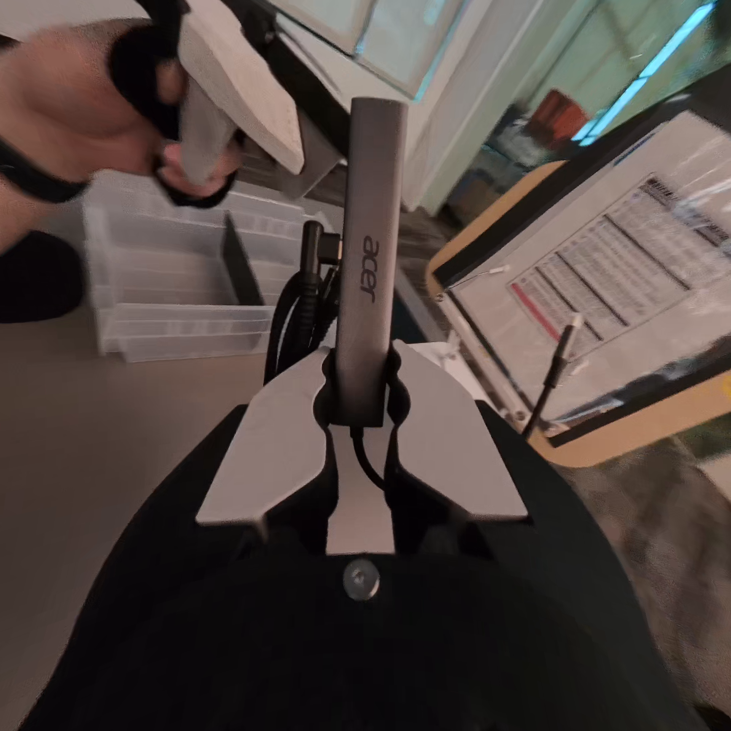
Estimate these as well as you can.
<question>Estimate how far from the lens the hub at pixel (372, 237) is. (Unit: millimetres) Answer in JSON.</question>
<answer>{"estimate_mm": 115}</answer>
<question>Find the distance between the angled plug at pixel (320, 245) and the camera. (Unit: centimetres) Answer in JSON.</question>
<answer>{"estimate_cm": 12.1}</answer>
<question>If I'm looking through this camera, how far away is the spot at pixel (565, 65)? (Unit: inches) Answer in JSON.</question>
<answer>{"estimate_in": 125.7}</answer>
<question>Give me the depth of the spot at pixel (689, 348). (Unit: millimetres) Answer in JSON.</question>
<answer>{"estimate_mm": 298}</answer>
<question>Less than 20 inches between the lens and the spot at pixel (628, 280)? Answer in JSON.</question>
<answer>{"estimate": true}</answer>
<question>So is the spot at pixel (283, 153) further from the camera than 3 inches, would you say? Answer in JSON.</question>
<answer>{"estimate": true}</answer>
